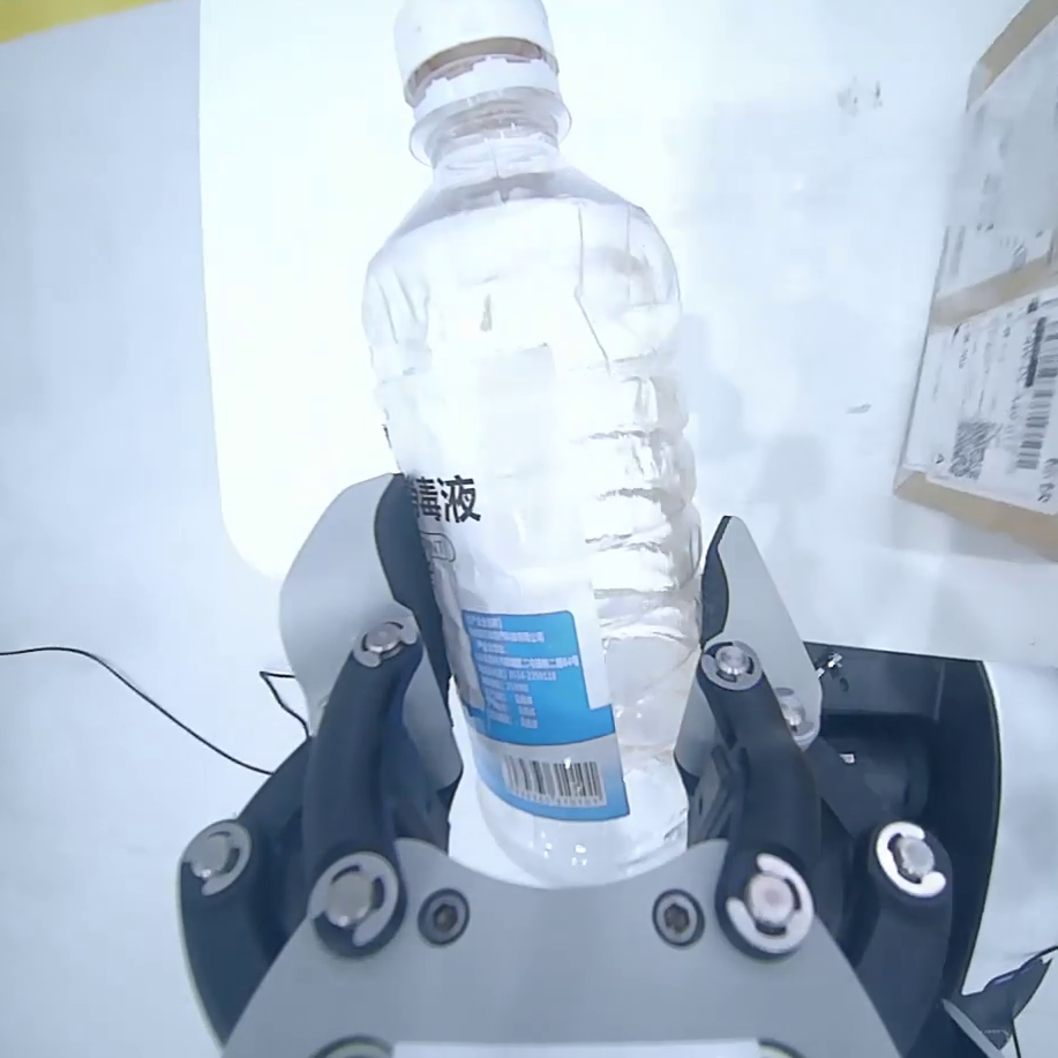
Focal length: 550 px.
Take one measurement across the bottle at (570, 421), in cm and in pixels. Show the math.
Physical size ≈ 5.4 cm
Endpoints: (395, 457), (679, 400)
Size in the image = √((679 − 395)² + (457 − 400)²) = 290 px
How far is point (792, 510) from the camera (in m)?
0.342
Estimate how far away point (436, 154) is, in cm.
9.8
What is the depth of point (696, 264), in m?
0.328
